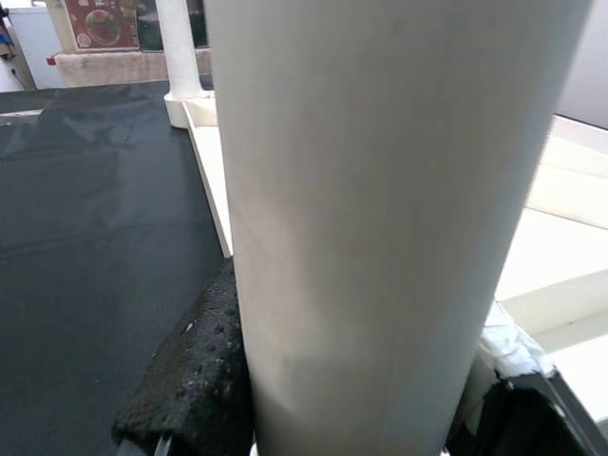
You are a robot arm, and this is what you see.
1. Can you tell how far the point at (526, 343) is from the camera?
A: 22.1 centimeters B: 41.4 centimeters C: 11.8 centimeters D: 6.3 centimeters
D
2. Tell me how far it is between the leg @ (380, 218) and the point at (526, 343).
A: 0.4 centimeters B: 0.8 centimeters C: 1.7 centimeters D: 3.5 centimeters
D
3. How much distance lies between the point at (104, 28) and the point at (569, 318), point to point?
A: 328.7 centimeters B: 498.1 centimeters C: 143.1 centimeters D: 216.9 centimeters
C
